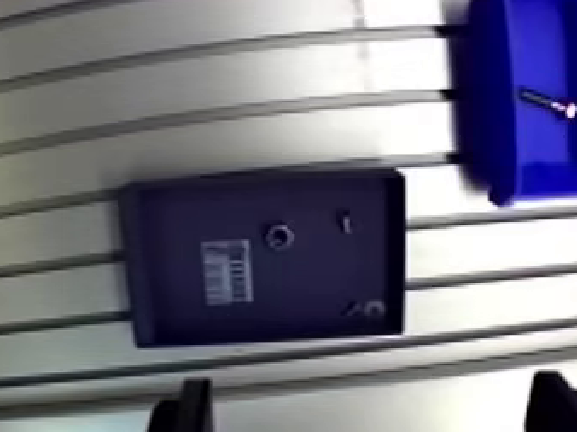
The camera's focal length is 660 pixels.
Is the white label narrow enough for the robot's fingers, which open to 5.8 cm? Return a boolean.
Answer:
True
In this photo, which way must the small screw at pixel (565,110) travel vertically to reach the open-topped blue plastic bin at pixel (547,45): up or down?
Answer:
up
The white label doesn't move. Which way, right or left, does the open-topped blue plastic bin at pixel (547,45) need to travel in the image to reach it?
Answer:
left
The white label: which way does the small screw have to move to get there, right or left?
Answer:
left
